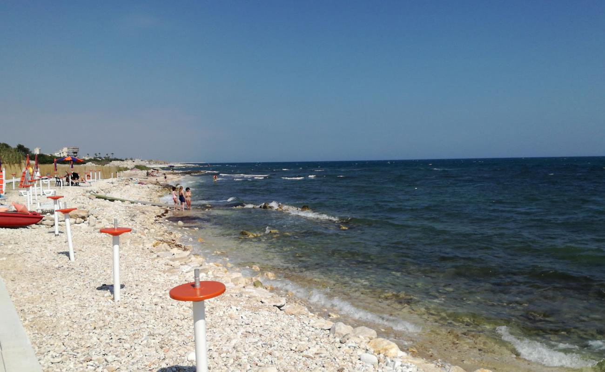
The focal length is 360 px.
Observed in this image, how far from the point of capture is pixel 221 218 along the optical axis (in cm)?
2045

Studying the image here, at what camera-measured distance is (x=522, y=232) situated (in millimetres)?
15734

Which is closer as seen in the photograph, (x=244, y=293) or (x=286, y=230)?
(x=244, y=293)

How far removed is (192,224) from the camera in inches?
725

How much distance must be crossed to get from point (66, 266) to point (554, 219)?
70.0 ft

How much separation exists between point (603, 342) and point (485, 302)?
220 cm

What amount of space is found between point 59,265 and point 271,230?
362 inches

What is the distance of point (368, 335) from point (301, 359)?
153 cm

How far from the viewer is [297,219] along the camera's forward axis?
20531 mm

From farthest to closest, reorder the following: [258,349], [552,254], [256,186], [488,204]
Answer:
[256,186] > [488,204] > [552,254] > [258,349]

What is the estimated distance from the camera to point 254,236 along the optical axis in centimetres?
1555

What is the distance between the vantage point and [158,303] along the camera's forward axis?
6469 millimetres

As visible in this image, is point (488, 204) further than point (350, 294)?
Yes

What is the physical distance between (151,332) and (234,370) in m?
1.67

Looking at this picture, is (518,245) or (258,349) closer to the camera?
(258,349)

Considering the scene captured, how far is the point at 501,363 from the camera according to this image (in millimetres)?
5809

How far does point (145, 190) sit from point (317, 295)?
31386mm

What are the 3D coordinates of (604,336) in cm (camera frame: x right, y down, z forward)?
(569, 284, 674)

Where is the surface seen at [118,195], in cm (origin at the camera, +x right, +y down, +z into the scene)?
(-1434, 71, 2794)

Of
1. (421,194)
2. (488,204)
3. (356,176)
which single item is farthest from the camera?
(356,176)

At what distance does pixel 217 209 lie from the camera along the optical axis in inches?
964

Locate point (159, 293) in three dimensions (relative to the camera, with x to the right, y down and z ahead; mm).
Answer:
(-2812, 2124, 7051)

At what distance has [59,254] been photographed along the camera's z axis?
9672 mm
